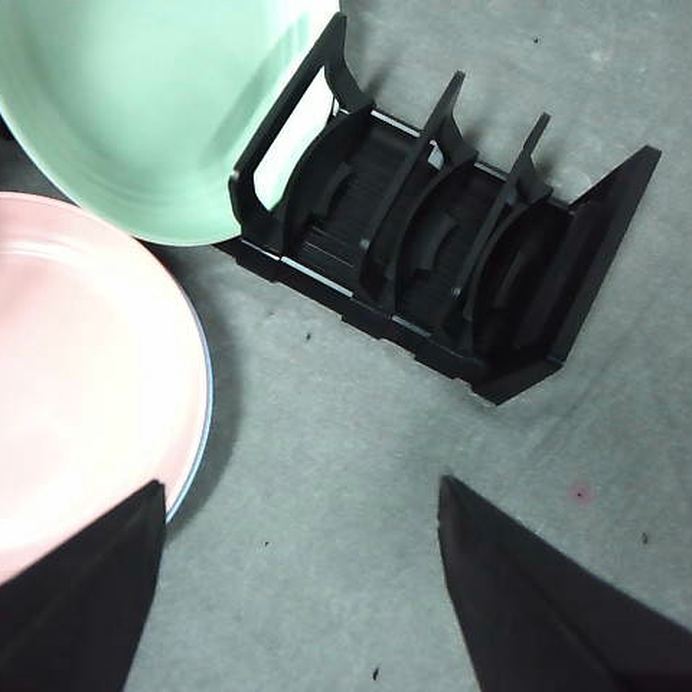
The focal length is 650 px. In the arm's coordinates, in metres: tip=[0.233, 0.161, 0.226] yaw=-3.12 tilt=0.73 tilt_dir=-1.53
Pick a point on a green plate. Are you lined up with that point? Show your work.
Green plate: pixel (140, 110)
Spot straight below the gripper: (304, 552)
Error right in the image: about -0.080 m
Error up in the image: about 0.194 m
Image right, in the arm's axes = (cos(yaw), sin(yaw)) = (cos(-3.12), sin(-3.12)) = (-1.000, -0.022)
Image up, in the arm's axes = (-sin(yaw), cos(yaw)) = (0.022, -1.000)
Move = error right * image right + error up * image up = -0.080 * (-1.000, -0.022) + 0.194 * (0.022, -1.000) = (0.084, -0.192) m
Goal = tip + move = (0.233, 0.161) + (0.084, -0.192) = (0.317, -0.031) m
Distance to move = sqrt(0.084^2 + (-0.192)^2) = 0.210 m
Lined up (within 0.02 m)? 0.210 >= 0.02, so no
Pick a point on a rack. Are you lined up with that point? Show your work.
Rack: pixel (447, 260)
Spot straight below the gripper: (304, 552)
Error right in the image: about 0.074 m
Error up in the image: about 0.148 m
Image right, in the arm's axes = (cos(yaw), sin(yaw)) = (cos(-3.12), sin(-3.12)) = (-1.000, -0.022)
Image up, in the arm's axes = (-sin(yaw), cos(yaw)) = (0.022, -1.000)
Move = error right * image right + error up * image up = 0.074 * (-1.000, -0.022) + 0.148 * (0.022, -1.000) = (-0.071, -0.150) m
Goal = tip + move = (0.233, 0.161) + (-0.071, -0.150) = (0.162, 0.011) m
Distance to move = sqrt((-0.071)^2 + (-0.150)^2) = 0.166 m
Lined up (within 0.02 m)? 0.166 >= 0.02, so no
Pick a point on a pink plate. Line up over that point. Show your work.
Pink plate: pixel (2, 417)
Spot straight below the gripper: (304, 552)
Error right in the image: about -0.151 m
Error up in the image: about 0.061 m
Image right, in the arm's axes = (cos(yaw), sin(yaw)) = (cos(-3.12), sin(-3.12)) = (-1.000, -0.022)
Image up, in the arm's axes = (-sin(yaw), cos(yaw)) = (0.022, -1.000)
Move = error right * image right + error up * image up = -0.151 * (-1.000, -0.022) + 0.061 * (0.022, -1.000) = (0.152, -0.058) m
Goal = tip + move = (0.233, 0.161) + (0.152, -0.058) = (0.385, 0.103) m
Distance to move = sqrt(0.152^2 + (-0.058)^2) = 0.163 m
Lined up to begin with (within 0.02 m)? 0.163 >= 0.02, so no
